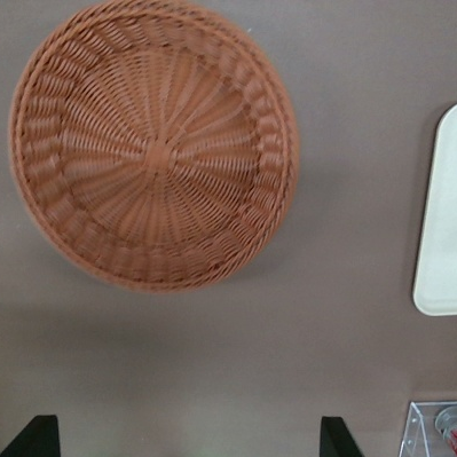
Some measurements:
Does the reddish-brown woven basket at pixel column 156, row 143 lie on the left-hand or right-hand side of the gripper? Left.
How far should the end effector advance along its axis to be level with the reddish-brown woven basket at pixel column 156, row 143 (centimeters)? Approximately 35.0cm.
